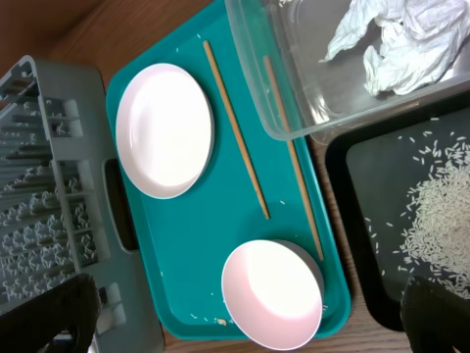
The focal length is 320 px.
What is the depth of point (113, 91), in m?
0.51
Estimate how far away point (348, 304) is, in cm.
33.0
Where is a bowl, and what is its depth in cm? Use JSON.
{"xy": [272, 280], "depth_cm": 37.7}
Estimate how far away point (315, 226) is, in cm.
35.1
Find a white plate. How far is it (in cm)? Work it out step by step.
Position in the image: (165, 127)
Opposite edges: (164, 64), (164, 198)
Apparent size = 198 - 64 = 134 px
True size ≈ 18.4 cm
Distance = focal length * true size / apparent size = 320 * 18.4 / 134 = 43.9 cm
